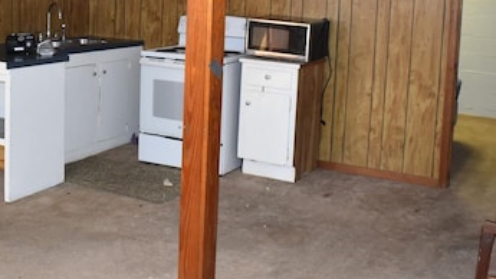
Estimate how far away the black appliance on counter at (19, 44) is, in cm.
524.2
